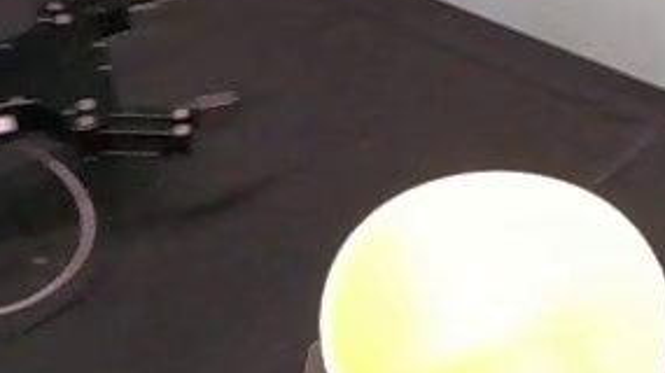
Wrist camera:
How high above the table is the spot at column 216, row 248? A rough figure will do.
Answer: 0 cm
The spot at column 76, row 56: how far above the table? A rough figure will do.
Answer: 11 cm
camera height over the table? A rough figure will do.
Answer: 32 cm
